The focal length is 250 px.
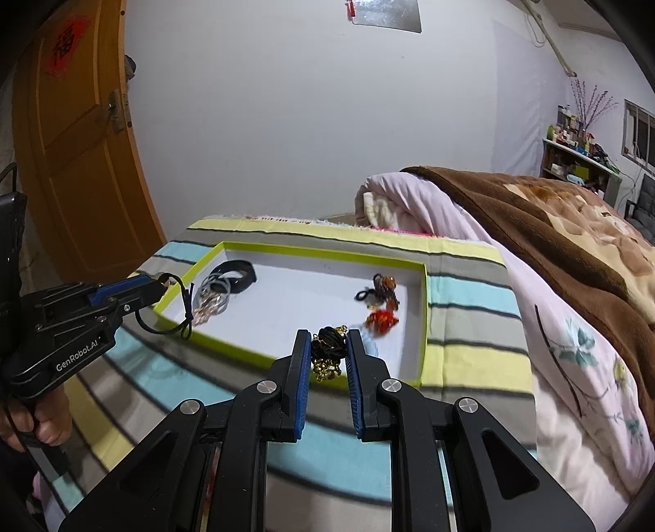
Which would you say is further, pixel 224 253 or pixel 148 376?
pixel 224 253

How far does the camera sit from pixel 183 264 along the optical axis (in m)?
0.362

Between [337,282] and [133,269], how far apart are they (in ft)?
3.896

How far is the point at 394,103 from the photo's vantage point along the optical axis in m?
1.058

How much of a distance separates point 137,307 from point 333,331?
5.51 inches

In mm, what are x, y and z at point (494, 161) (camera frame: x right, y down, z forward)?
(1180, -794, 1341)

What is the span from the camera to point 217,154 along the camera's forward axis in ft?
3.504

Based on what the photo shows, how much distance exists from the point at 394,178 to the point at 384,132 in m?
0.753

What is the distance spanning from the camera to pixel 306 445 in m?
0.158

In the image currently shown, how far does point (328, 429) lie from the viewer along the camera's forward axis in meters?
0.168

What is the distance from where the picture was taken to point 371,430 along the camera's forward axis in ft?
0.199

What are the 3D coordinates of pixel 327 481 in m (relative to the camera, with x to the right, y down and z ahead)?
(0.001, 0.147, 0.134)

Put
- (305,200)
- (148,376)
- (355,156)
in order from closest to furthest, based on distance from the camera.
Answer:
(148,376)
(355,156)
(305,200)

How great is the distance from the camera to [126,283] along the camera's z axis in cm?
15.3

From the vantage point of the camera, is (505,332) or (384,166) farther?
(384,166)

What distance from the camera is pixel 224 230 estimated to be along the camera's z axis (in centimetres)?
44.3

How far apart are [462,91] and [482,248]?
4.531ft

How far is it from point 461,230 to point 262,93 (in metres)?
1.074

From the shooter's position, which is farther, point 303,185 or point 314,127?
point 303,185

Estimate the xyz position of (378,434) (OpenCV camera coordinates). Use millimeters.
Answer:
(15, 46, 62)

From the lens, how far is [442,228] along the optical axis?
1.502 feet

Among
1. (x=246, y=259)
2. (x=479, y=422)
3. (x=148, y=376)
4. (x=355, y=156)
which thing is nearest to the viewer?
(x=479, y=422)

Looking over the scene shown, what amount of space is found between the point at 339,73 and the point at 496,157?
120.4 centimetres
